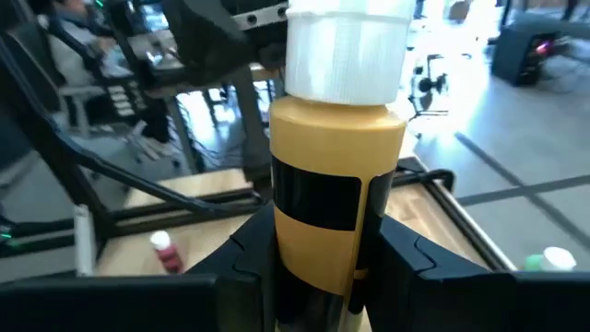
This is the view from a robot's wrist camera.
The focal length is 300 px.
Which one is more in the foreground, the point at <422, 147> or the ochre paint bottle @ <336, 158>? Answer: The ochre paint bottle @ <336, 158>.
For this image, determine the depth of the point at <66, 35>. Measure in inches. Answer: ~54.9 inches.
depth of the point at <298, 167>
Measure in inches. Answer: ~2.8 inches.
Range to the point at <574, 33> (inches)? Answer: ~98.5 inches.
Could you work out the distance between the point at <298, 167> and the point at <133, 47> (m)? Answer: ~0.162 meters.
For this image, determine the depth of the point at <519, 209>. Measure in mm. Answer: ~1672 millimeters.
